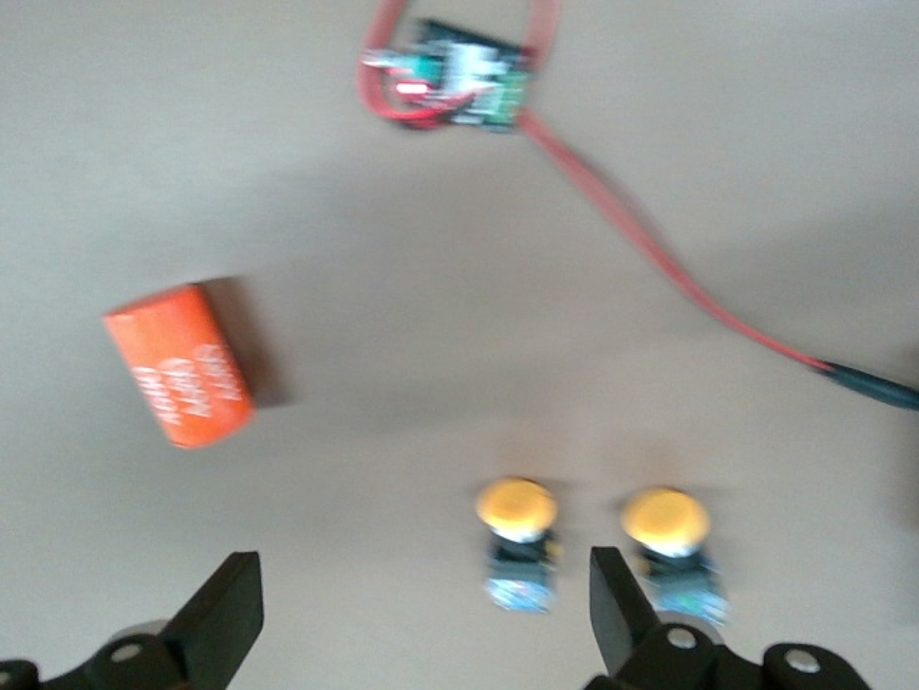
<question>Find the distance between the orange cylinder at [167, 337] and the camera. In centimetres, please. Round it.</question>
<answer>Depth: 29 cm.</answer>
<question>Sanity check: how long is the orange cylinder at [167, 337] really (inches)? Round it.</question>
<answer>Looks like 3 in.</answer>
